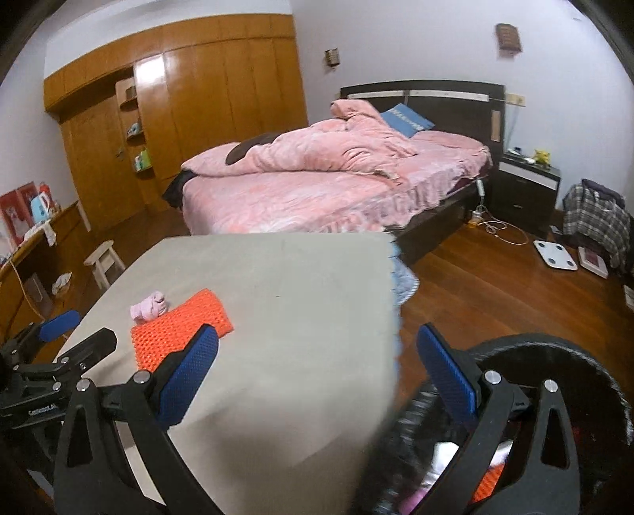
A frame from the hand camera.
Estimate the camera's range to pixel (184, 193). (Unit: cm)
about 138.0 cm

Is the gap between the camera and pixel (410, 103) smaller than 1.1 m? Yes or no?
no

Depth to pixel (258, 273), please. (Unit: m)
about 0.382 m

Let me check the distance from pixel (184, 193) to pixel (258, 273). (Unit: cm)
about 134.9 cm

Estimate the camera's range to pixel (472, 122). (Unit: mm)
about 1441 mm

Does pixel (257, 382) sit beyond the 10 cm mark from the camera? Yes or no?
yes

